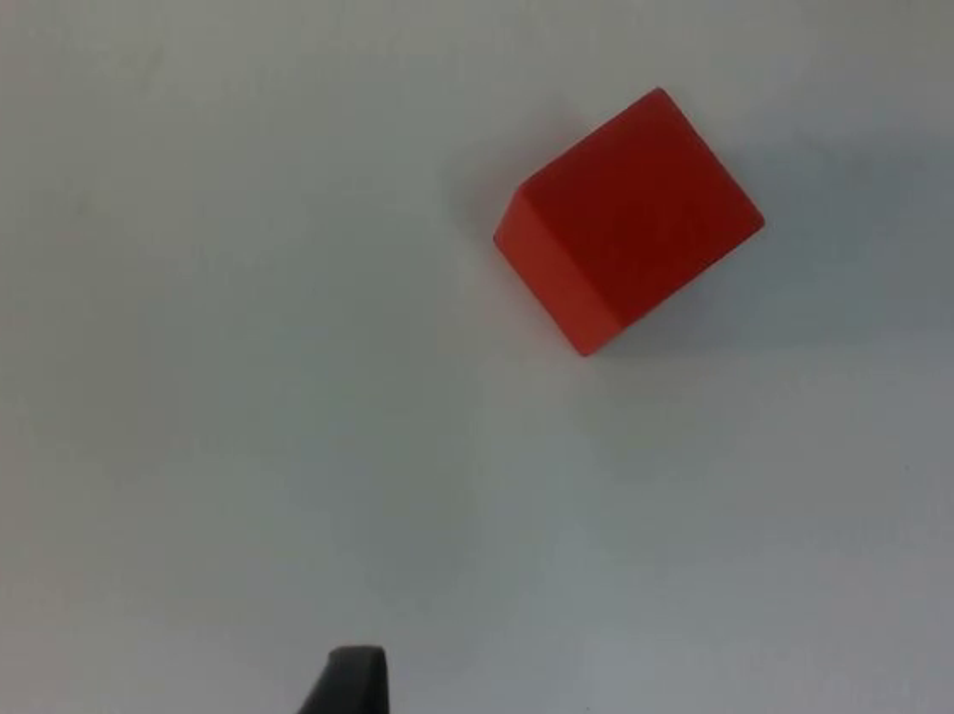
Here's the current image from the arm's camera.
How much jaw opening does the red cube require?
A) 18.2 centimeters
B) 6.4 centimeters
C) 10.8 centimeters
B
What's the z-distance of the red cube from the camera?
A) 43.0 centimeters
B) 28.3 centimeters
B
